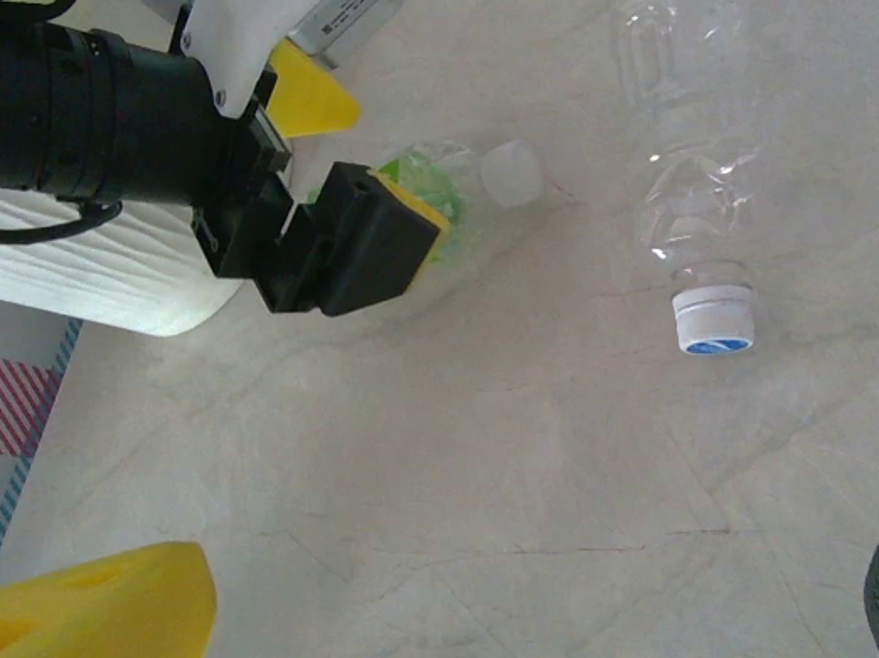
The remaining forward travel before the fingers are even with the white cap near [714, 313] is 6.5 in.
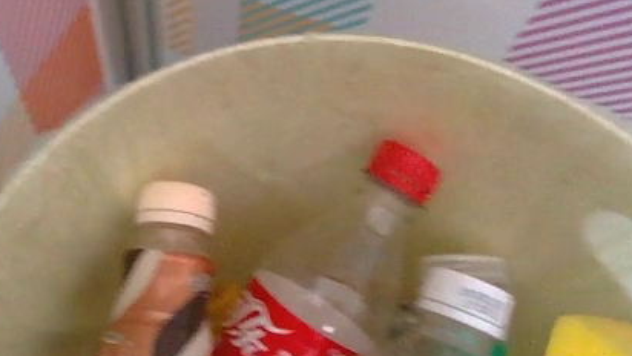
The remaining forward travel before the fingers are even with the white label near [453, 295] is 3.8 in.
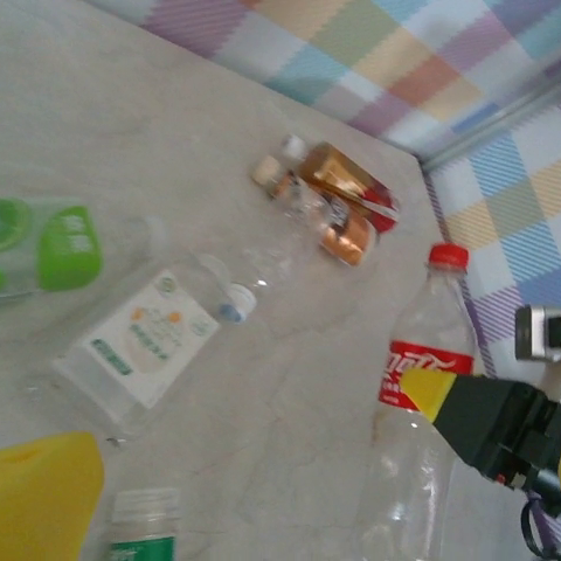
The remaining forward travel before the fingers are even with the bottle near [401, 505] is 5.9 in.
